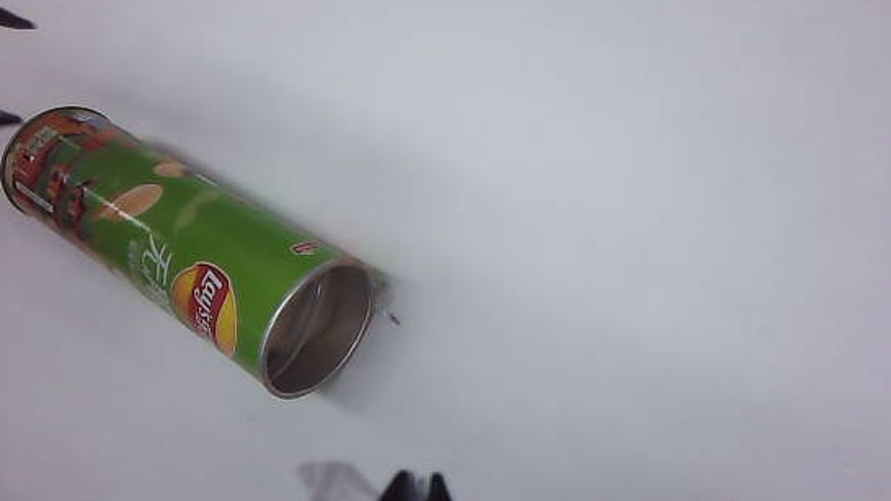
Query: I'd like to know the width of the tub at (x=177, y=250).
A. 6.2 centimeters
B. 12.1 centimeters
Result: A
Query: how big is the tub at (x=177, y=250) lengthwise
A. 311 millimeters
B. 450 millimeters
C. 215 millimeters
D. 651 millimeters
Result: C
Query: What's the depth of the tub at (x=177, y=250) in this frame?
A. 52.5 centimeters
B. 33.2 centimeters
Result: B
